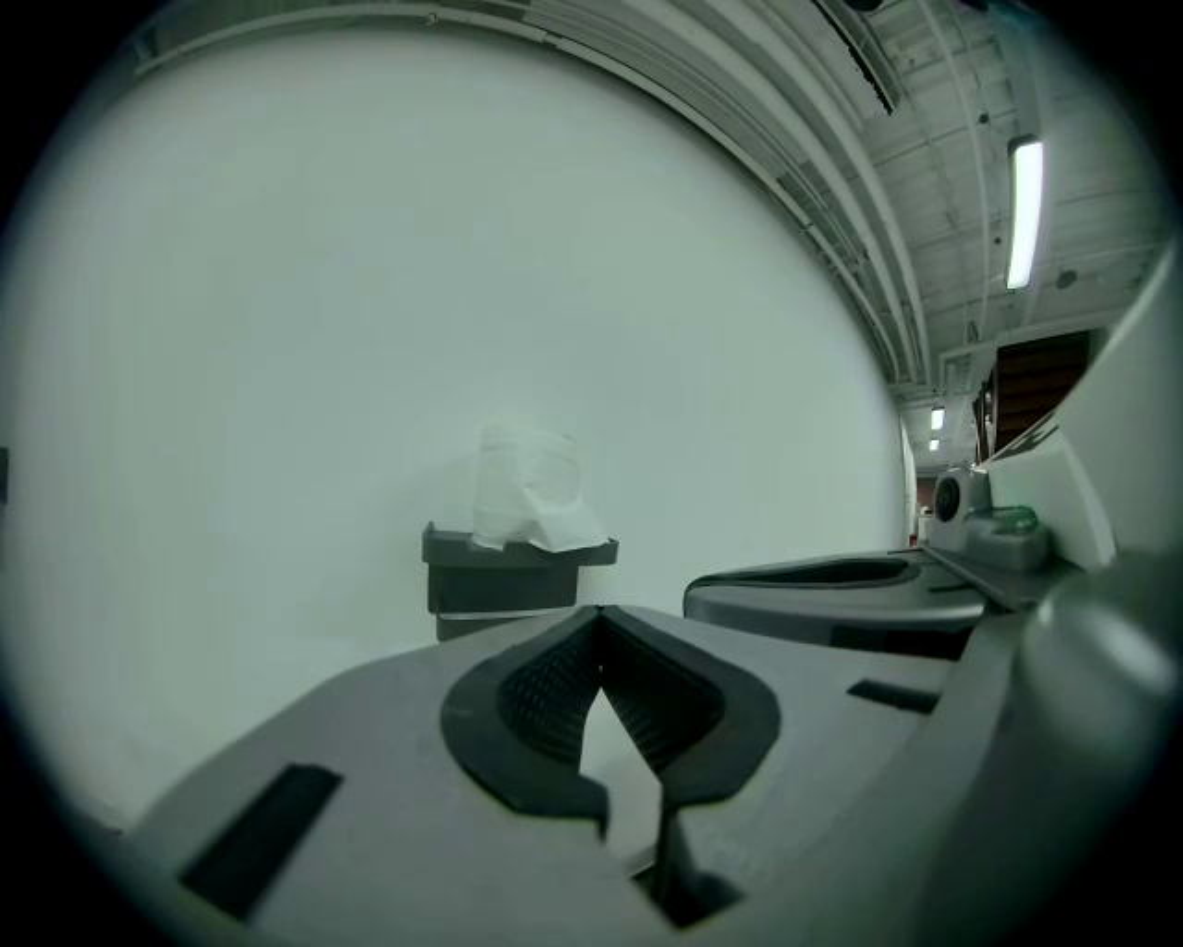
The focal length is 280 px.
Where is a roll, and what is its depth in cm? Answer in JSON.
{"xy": [525, 489], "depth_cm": 20.8}
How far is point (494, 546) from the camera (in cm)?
20.5
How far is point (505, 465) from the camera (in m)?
0.213
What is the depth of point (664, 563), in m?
0.393
